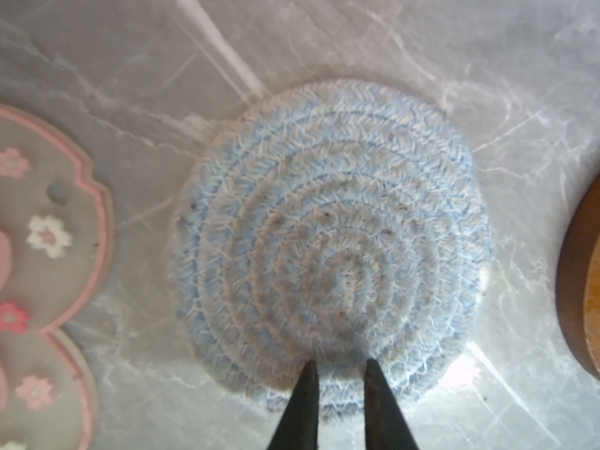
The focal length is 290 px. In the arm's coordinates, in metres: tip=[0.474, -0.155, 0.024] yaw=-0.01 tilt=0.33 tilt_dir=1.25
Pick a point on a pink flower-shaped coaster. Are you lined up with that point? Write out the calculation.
Pink flower-shaped coaster: at (33, 228)
Spot straight below the gripper: (338, 368)
Error right in the picture ≈ -0.090 m
Error up in the picture ≈ 0.048 m
Picture right, in the arm's axes = (cos(yaw), sin(yaw)) = (cos(-0.01), sin(-0.01)) = (1.000, -0.010)
Picture up, in the arm's axes = (-sin(yaw), cos(yaw)) = (0.010, 1.000)
Move = error right · picture right + error up · picture up = -0.090 · (1.000, -0.010) + 0.048 · (0.010, 1.000) = (-0.090, 0.049) m
Goal = tip + move = (0.474, -0.155) + (-0.090, 0.049) = (0.384, -0.106) m
Length of the move = √((-0.090)² + 0.049²) = 0.102 m
Lined up (within 0.02 m)? 0.102 ≥ 0.02, so no
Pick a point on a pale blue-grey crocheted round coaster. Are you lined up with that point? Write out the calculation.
Pale blue-grey crocheted round coaster: at (332, 228)
Spot straight below the gripper: (338, 368)
Error right in the picture ≈ -0.002 m
Error up in the picture ≈ 0.047 m
Picture right, in the arm's axes = (cos(yaw), sin(yaw)) = (cos(-0.01), sin(-0.01)) = (1.000, -0.010)
Picture up, in the arm's axes = (-sin(yaw), cos(yaw)) = (0.010, 1.000)
Move = error right · picture right + error up · picture up = -0.002 · (1.000, -0.010) + 0.047 · (0.010, 1.000) = (-0.002, 0.047) m
Goal = tip + move = (0.474, -0.155) + (-0.002, 0.047) = (0.472, -0.108) m
Length of the move = √((-0.002)² + 0.047²) = 0.047 m
Lined up (within 0.02 m)? 0.047 ≥ 0.02, so no
